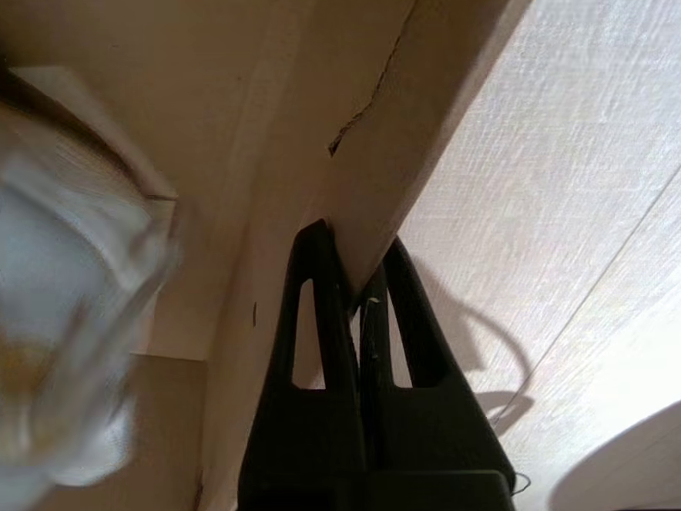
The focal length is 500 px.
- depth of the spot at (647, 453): 53.7 cm
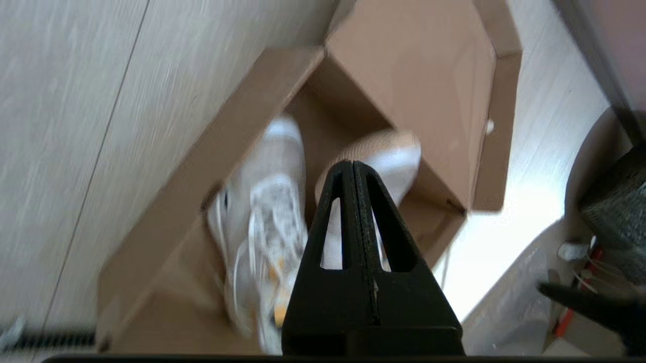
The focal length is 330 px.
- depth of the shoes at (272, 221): 34.0 cm
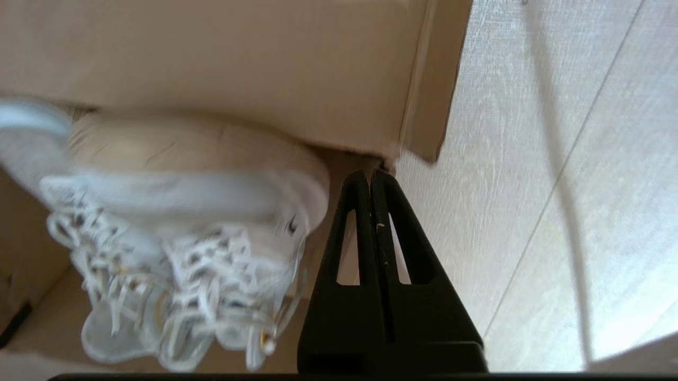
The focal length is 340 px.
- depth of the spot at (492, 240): 36.3 cm
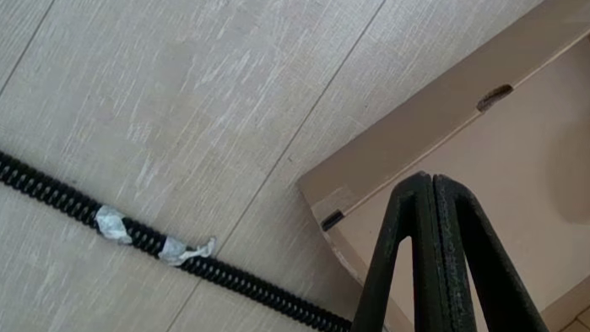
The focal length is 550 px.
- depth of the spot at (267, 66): 47.8 cm
